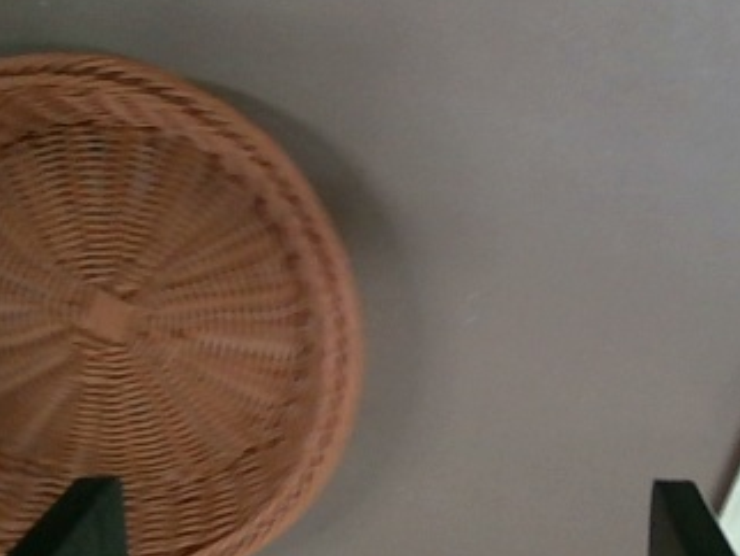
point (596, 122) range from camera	0.47 m
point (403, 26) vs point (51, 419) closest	point (403, 26)
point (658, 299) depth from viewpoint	0.49 m
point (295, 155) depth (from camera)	0.50 m
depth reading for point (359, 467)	0.54 m
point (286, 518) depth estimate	0.49 m
